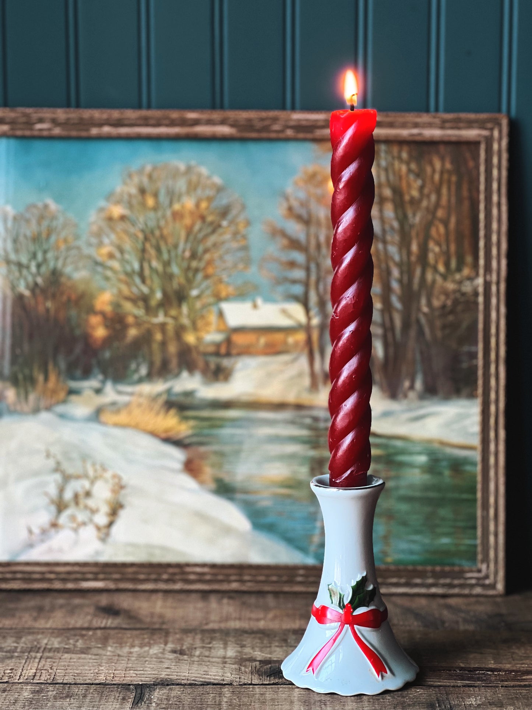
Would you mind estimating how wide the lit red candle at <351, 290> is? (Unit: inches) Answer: Just about 0.7 inches.
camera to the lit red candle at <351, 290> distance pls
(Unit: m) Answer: It's about 0.527 meters away.
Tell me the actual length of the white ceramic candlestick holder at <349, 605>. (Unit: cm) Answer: 10.5 centimeters end to end.
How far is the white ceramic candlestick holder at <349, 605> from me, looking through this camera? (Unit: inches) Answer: The white ceramic candlestick holder at <349, 605> sits about 21.0 inches away.
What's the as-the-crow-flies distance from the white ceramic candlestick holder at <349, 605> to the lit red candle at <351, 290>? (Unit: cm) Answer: Estimated: 16.2 centimeters.
